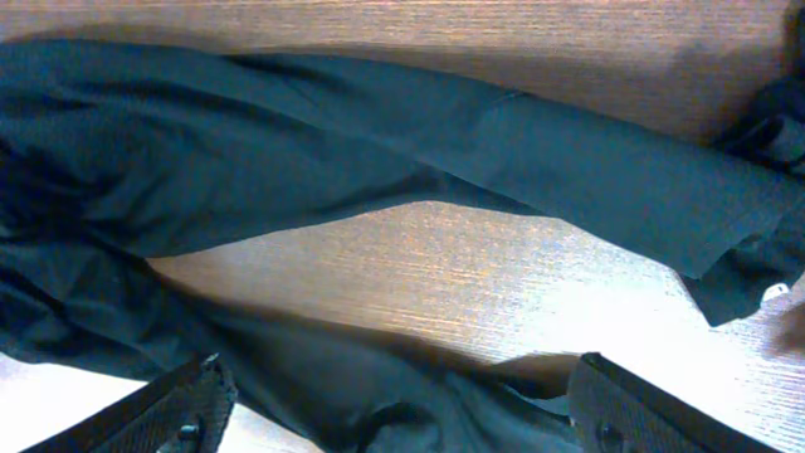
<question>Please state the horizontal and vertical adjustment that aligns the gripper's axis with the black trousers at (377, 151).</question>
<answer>Left: 1.5 centimeters, up: 0.4 centimeters</answer>
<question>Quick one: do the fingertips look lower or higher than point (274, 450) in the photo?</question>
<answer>Higher</answer>
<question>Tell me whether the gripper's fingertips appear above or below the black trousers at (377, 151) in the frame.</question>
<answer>Below</answer>
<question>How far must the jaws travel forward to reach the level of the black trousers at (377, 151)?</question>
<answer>19.2 centimeters</answer>
